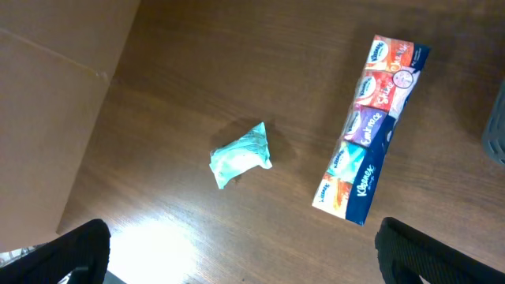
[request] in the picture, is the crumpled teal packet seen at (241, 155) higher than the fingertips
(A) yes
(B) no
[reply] A
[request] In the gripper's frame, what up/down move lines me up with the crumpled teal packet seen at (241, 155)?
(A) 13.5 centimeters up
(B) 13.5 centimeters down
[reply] B
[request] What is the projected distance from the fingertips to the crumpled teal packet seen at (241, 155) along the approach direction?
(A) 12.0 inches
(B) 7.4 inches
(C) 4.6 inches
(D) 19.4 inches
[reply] A
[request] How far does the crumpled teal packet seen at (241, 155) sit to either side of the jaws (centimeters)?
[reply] 2.0 centimeters to the left
